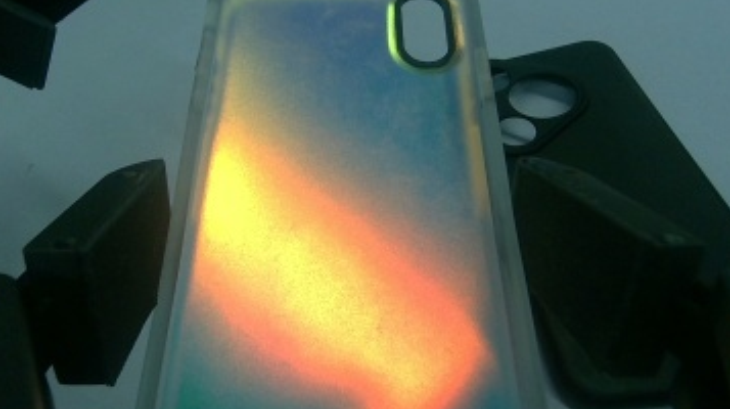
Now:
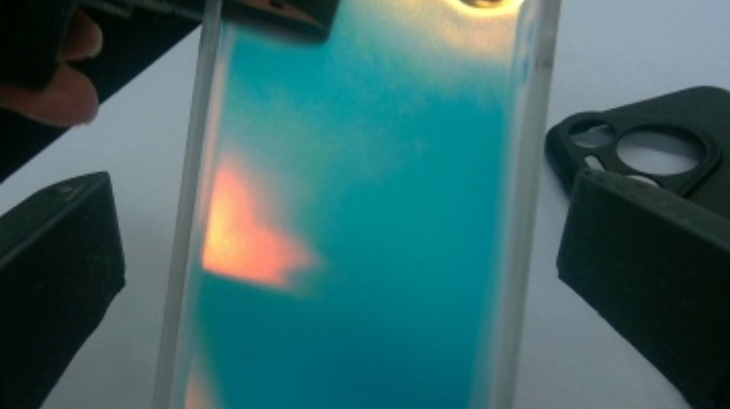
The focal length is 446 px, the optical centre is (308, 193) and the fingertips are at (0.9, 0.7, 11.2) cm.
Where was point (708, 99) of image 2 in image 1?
[589, 51]
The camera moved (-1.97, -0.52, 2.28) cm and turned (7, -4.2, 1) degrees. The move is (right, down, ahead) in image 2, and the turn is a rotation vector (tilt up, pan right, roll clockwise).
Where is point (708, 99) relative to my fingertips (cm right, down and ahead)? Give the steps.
Same point in image 1: (589, 51)
Lens distortion: small
Corrected for the turn = (589, 51) rotated by (-7, 4.2, -1) degrees = (625, 98)
Disparity in x = 625 - 708 = -83 px
Pixels from centre = 625 - 308 = 317 px
Depth = (focal length * move right - pixels from centre * move ahead) / disparity = (446 * (-1.97) - 317 * 2.28) / (-83) = (-878.62 - 722.76) / (-83) = -1601.38 / (-83) = 19.3 cm
Right of the camera: about 17.5 cm
Down from the camera: about -4.1 cm
From the fingertips = (right, down, depth) - fingertips = (17.5, -4.1, 19.3) - (0.9, 0.7, 11.2) = (16.6, -4.8, 8.1) cm
Between the fingers? no
